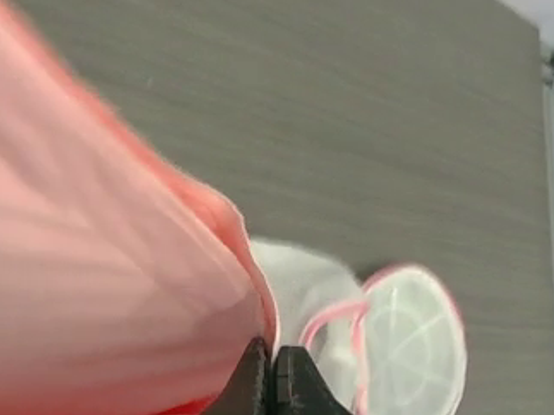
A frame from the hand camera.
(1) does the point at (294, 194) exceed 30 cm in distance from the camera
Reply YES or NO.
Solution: YES
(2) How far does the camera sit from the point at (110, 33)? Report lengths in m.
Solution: 0.471 m or so.
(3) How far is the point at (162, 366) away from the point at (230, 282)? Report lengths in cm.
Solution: They're about 2.7 cm apart.
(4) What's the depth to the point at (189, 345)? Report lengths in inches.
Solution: About 6.4 in from the camera.
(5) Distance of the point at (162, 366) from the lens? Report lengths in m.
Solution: It's about 0.163 m away.
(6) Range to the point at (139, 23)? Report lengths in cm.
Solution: Roughly 48.9 cm.
